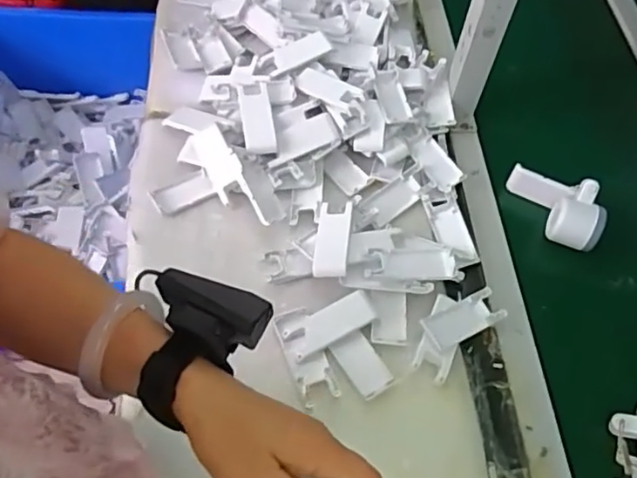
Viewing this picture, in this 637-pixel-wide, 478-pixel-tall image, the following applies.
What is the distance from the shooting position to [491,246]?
0.709 meters

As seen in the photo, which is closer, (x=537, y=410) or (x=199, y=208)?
(x=537, y=410)

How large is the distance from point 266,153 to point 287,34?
0.677 ft

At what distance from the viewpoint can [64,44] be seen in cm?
102.6

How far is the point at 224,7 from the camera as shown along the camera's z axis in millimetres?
869

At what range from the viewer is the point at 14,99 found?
1.064 m

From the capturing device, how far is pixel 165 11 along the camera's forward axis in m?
0.895

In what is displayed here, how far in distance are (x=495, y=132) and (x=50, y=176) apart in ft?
2.292

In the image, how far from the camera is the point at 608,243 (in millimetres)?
770

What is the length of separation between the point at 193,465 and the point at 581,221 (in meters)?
0.511

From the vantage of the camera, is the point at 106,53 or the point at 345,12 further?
the point at 106,53

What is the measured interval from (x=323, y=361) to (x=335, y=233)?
0.500 ft

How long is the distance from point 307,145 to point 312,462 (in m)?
0.467

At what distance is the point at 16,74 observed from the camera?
1059 mm

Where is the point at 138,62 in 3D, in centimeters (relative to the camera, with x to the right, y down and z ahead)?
(-31.0, -30.3, 101.9)

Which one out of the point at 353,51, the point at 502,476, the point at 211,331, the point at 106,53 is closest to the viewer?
the point at 211,331

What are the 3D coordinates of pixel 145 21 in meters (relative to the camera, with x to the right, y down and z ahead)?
(-0.282, -0.354, 0.964)

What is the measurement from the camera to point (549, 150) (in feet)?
2.766

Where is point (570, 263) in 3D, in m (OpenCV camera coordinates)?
(0.327, 0.032, 0.754)

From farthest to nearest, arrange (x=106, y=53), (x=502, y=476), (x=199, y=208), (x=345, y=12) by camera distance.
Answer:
1. (x=106, y=53)
2. (x=345, y=12)
3. (x=199, y=208)
4. (x=502, y=476)

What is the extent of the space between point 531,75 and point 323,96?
1.221ft

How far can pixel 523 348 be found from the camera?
2.128 ft
